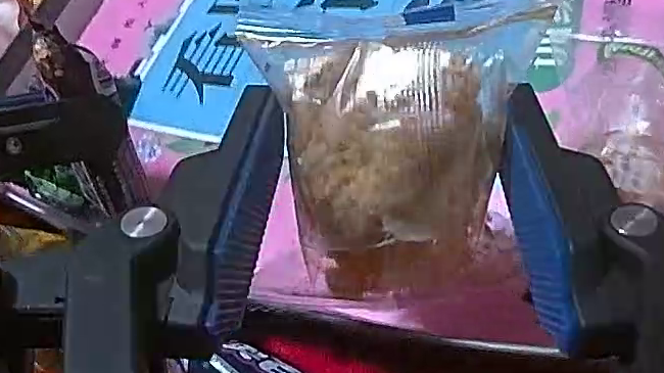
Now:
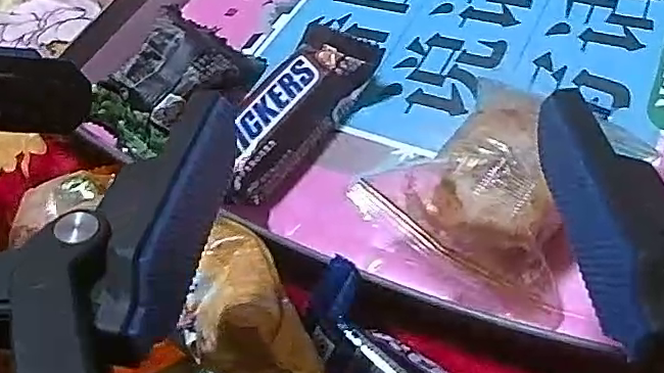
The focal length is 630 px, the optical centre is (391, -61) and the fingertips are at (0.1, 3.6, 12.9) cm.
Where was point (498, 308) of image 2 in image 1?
[391, 310]
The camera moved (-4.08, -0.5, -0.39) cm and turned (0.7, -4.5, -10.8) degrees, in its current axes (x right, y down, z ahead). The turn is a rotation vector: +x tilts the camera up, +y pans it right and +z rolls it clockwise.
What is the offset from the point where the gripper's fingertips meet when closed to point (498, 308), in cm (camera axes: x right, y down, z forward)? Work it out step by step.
Match in image 1: (391, 310)
Lens distortion: too large to triangulate
Depth by eye ~ 14.4 cm
Right of the camera ~ 2.8 cm
Down from the camera ~ 9.7 cm
From the fingertips = (right, down, depth) - fingertips = (2.8, 9.7, 14.4) - (0.1, 3.6, 12.9) = (2.7, 6.1, 1.5) cm
Between the fingers? no
